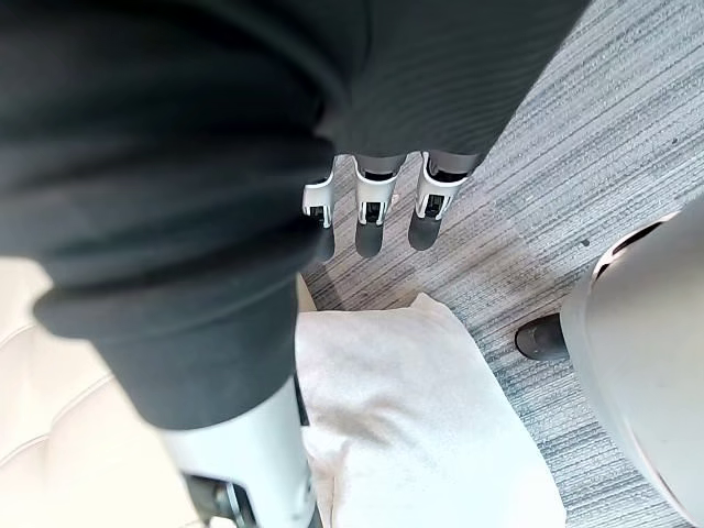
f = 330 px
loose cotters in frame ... No
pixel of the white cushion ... column 417, row 419
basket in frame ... No
